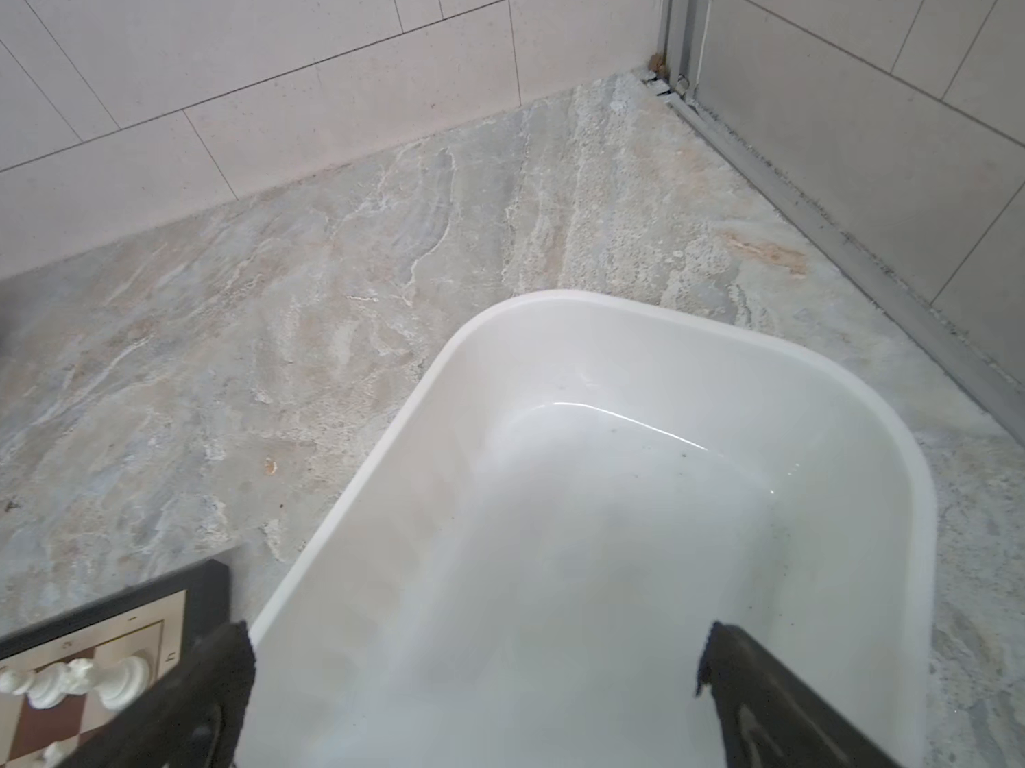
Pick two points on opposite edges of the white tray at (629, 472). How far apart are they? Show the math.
True span ≈ 18.3 cm
Edge pixels: (318, 529), (934, 529)
Span in the image = 934 - 318 = 616 px
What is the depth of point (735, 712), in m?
0.081
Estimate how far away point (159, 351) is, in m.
0.344
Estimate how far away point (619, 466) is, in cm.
21.8
